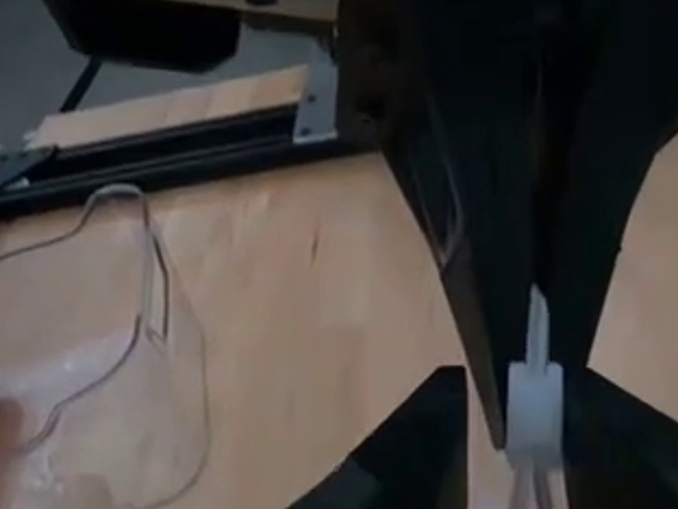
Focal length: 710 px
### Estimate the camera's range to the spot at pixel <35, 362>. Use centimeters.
51.7

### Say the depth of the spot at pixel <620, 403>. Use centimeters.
8.4

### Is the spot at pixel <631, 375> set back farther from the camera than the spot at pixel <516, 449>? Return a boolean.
true

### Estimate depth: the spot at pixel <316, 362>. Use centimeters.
44.4

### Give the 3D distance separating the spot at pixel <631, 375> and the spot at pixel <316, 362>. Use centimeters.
19.0

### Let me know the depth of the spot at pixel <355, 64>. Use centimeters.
13.1

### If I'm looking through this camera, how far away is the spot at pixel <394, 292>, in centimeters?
47.1

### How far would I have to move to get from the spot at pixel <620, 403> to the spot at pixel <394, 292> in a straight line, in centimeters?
38.7

